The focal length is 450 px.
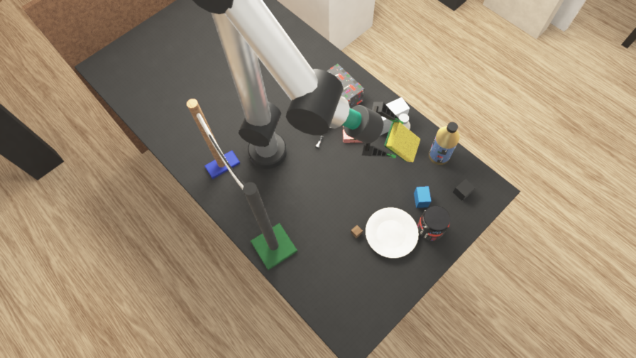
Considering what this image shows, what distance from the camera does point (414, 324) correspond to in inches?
73.83

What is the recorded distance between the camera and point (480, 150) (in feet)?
7.25

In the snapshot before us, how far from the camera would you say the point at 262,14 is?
33.24 inches

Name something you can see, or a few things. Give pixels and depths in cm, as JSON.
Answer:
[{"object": "block", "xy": [463, 190], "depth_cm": 135.8}, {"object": "bottle", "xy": [444, 144], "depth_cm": 132.4}, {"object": "jar", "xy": [434, 223], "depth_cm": 125.5}, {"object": "plate", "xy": [392, 232], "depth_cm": 134.3}]

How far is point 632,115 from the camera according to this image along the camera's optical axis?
89.39 inches

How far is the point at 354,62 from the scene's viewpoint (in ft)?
5.32

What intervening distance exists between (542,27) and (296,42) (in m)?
1.52

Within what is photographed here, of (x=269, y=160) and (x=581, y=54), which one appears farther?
(x=581, y=54)

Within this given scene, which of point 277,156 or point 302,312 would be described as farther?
point 277,156

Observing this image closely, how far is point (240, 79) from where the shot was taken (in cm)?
106.9

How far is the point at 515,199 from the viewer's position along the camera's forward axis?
2.10 m

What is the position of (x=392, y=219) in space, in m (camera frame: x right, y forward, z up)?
(0.226, 1.359, -0.124)

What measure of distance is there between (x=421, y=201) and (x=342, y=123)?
48.0cm

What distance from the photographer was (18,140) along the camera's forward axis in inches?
77.90

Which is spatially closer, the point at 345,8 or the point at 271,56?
the point at 271,56

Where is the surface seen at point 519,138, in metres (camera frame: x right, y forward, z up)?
(1.008, 2.234, 0.204)

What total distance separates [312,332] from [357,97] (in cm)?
100.2

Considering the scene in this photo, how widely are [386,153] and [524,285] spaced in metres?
1.21
